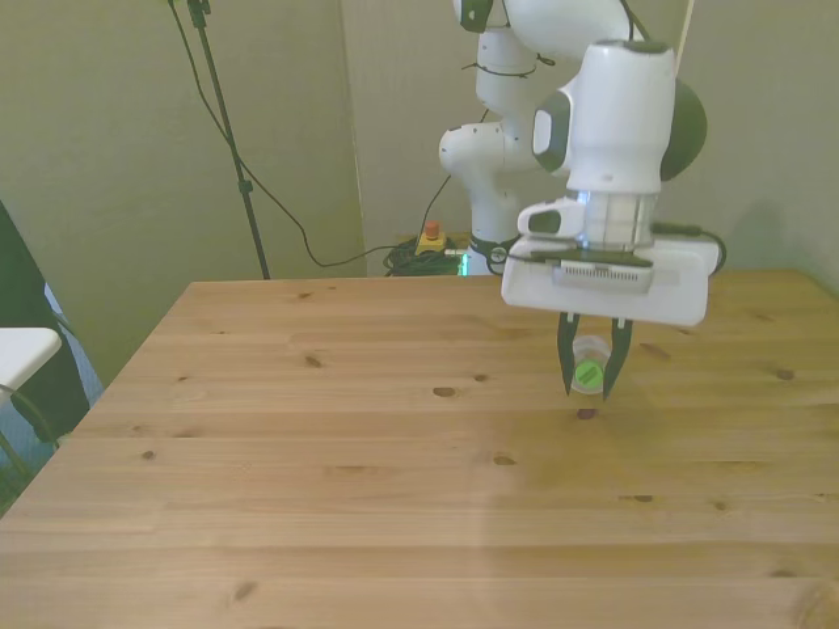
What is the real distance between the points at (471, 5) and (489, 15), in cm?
3.3
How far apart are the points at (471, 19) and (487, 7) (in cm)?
2.9
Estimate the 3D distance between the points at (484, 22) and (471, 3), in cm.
3.8
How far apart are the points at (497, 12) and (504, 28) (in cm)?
3.3
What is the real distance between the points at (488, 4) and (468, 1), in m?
0.030
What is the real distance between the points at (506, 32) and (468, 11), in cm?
7.7
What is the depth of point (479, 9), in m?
0.766
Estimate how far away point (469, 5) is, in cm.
76.6
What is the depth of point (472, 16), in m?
0.780
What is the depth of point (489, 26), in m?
0.798
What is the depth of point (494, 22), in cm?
79.1
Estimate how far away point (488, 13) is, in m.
0.776
